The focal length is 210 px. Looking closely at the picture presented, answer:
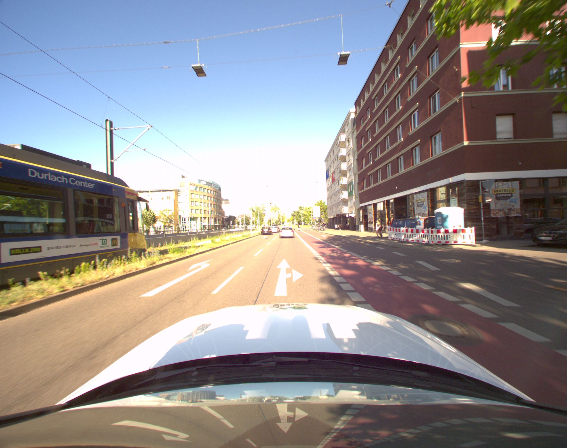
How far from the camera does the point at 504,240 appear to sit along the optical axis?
525 inches

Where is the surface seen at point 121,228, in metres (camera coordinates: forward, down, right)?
(7.81, 0.21, -6.11)

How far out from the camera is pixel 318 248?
538 inches

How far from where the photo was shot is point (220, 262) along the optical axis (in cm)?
859

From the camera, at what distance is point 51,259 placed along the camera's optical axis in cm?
531

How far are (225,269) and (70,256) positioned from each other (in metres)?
4.12

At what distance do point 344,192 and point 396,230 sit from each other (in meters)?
29.1

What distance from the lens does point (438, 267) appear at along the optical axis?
707 centimetres

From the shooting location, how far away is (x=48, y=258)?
5252 mm

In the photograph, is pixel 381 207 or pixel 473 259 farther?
pixel 381 207

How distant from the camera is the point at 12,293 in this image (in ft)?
13.4

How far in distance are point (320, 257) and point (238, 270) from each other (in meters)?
4.19

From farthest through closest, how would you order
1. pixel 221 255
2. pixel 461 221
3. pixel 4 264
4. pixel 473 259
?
pixel 461 221 → pixel 221 255 → pixel 473 259 → pixel 4 264

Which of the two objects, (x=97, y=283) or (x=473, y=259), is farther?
(x=473, y=259)

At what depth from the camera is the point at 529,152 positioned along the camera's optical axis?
13.5 m

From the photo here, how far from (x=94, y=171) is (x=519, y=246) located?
1949cm

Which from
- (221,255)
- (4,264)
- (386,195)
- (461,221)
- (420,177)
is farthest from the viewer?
(386,195)

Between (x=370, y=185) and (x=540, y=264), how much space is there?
2393 cm

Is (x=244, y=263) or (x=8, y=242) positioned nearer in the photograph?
(x=8, y=242)

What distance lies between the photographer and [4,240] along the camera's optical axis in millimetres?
4414

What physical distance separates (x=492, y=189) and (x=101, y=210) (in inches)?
834

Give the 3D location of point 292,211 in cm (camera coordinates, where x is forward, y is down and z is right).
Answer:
(6652, -338, 161)

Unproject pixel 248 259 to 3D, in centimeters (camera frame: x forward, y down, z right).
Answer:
(923, 160, -169)
